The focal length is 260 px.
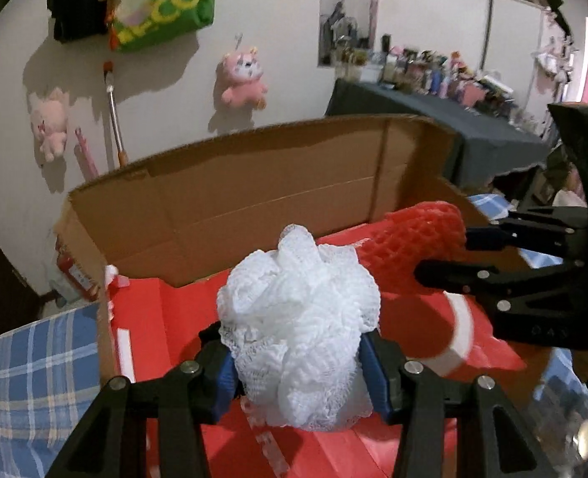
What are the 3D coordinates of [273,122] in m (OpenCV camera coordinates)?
(-0.091, -0.505, 1.026)

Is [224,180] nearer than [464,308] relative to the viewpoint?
Yes

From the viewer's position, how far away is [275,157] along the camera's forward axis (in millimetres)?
199

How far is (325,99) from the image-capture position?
104.2cm

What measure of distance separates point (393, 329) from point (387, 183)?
0.525 feet

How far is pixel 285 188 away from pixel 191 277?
0.417 ft

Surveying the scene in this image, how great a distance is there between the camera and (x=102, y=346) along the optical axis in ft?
0.411

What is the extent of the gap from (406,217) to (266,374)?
0.451 ft

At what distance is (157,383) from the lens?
0.066 m

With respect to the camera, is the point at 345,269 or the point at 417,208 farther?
the point at 417,208

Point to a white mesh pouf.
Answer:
[296,323]

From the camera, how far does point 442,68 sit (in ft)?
3.011

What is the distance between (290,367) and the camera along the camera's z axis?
0.075m

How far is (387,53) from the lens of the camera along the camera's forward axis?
894mm

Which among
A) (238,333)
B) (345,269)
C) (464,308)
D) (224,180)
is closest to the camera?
(238,333)

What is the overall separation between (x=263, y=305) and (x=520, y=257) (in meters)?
0.250

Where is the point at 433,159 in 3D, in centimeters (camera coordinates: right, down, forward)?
(16.1, -9.5, 25.7)

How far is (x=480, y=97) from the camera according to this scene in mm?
962
